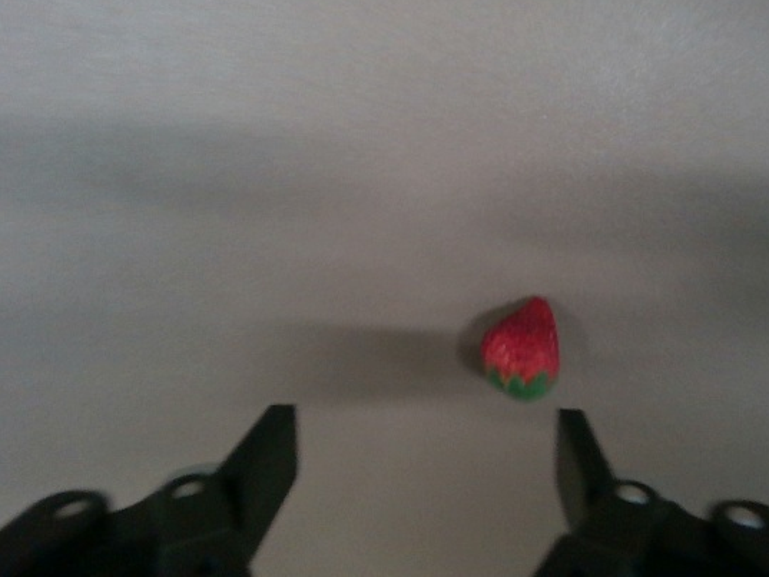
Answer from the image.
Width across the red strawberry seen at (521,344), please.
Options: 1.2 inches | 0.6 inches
1.2 inches
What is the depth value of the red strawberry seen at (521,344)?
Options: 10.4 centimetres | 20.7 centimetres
20.7 centimetres
